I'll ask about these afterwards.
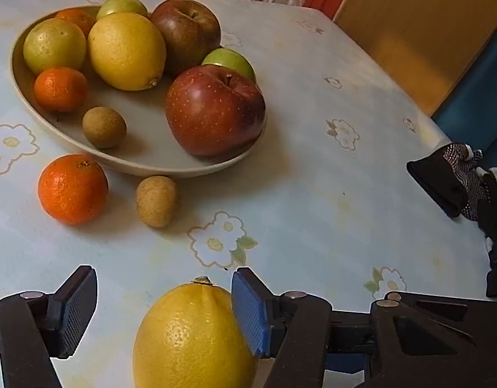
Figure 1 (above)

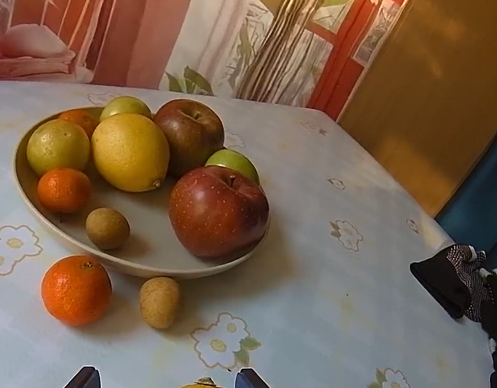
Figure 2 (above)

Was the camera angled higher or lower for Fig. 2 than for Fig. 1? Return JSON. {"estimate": "higher"}
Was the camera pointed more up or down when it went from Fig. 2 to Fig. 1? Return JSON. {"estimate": "down"}
